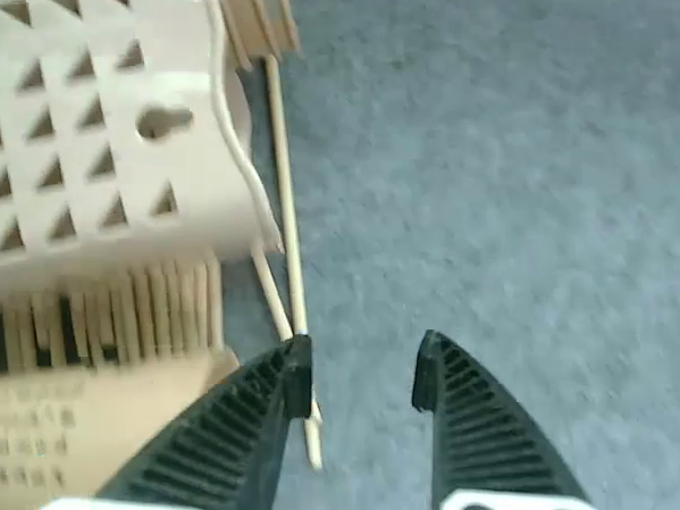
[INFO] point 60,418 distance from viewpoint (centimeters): 15.8
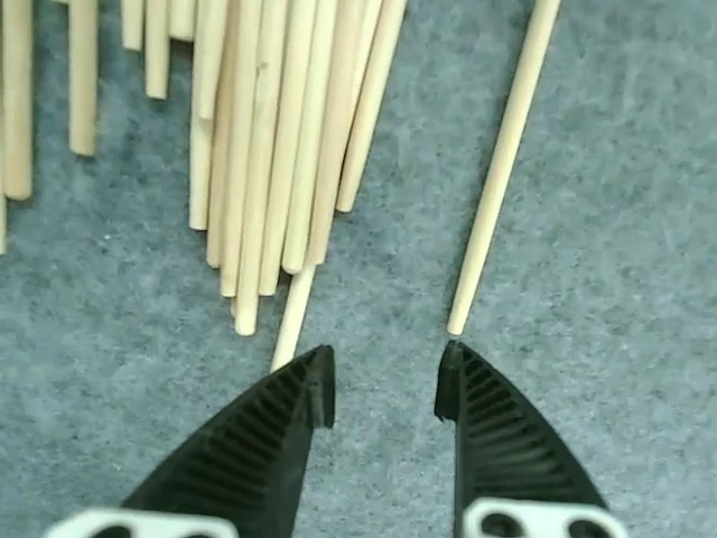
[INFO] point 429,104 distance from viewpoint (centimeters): 13.5
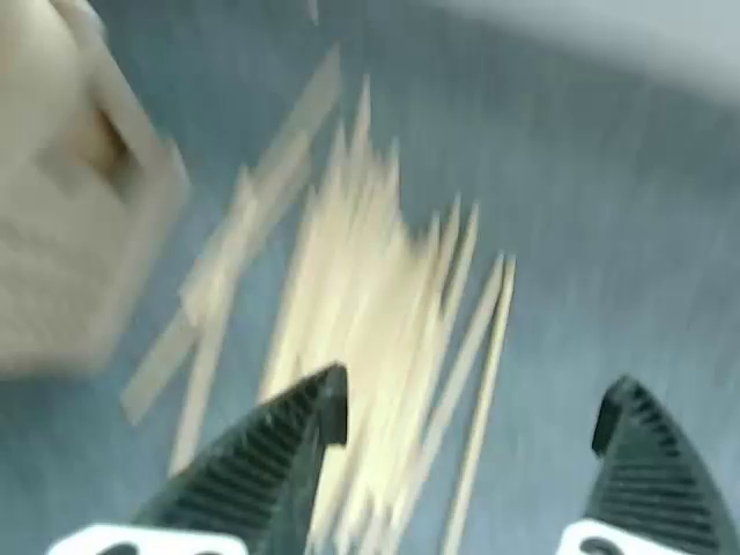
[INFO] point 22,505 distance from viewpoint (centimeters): 27.0
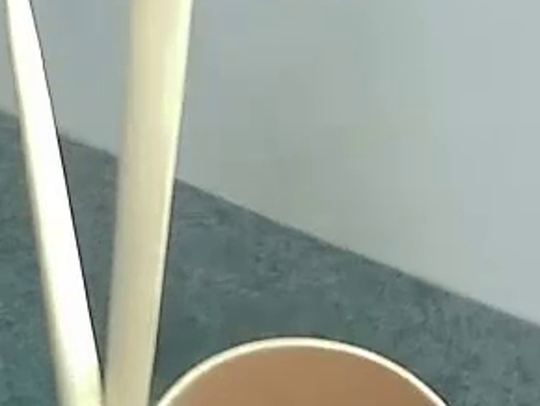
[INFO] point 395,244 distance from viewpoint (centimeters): 47.1
